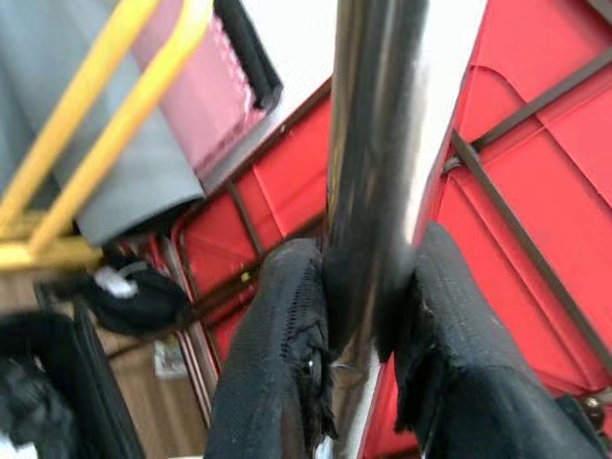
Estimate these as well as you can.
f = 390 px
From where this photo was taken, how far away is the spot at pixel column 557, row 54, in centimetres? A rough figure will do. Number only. 53
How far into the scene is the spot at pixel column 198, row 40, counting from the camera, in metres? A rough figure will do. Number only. 0.59
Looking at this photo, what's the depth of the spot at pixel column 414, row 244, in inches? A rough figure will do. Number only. 3
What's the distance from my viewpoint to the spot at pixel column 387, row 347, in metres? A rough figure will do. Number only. 0.08
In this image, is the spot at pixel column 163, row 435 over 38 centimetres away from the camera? yes
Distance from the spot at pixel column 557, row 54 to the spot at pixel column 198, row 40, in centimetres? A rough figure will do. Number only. 51
